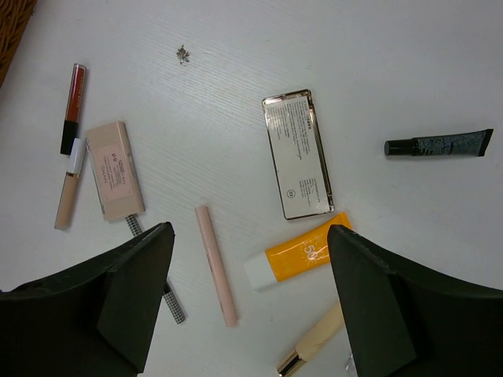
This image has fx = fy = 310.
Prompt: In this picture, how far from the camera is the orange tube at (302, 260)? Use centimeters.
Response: 30.4 centimeters

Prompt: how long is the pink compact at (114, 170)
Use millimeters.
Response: 105 millimeters

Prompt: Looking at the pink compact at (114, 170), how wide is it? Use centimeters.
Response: 4.7 centimeters

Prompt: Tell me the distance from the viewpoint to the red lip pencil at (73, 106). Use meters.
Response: 0.344 meters

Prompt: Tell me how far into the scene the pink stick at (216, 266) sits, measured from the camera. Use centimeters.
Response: 32.3 centimeters

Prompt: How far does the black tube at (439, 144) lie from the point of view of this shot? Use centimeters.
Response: 29.4 centimeters

